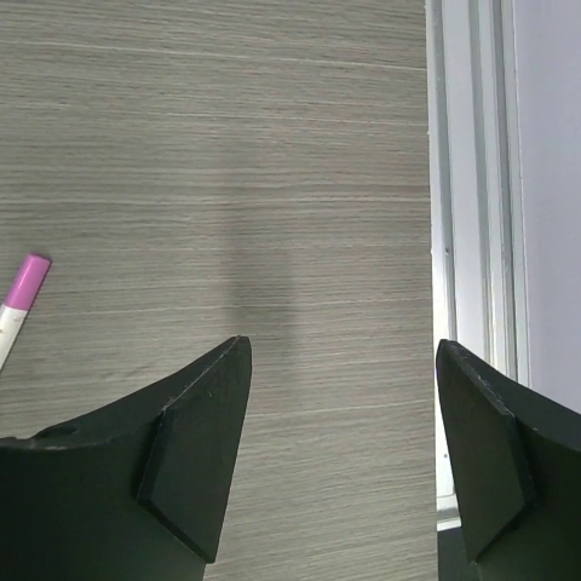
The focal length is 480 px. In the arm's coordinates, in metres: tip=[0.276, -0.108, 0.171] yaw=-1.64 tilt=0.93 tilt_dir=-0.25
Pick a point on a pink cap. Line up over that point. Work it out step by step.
Pink cap: pixel (32, 272)
Where the gripper would land: (287, 326)
Offset right in the image ~ -0.142 m
Offset up in the image ~ 0.029 m
Image right, in the arm's axes = (cos(yaw), sin(yaw)) = (cos(-1.64), sin(-1.64)) = (-0.069, -0.998)
Image up, in the arm's axes = (-sin(yaw), cos(yaw)) = (0.998, -0.069)
Move = offset right * image right + offset up * image up = -0.142 * (-0.069, -0.998) + 0.029 * (0.998, -0.069) = (0.039, 0.140) m
Goal = tip + move = (0.276, -0.108) + (0.039, 0.140) = (0.315, 0.032) m
Distance to move = sqrt(0.039**2 + 0.140**2) = 0.145 m
Lined up before the move (within 0.02 m)? 0.145 >= 0.02, so no
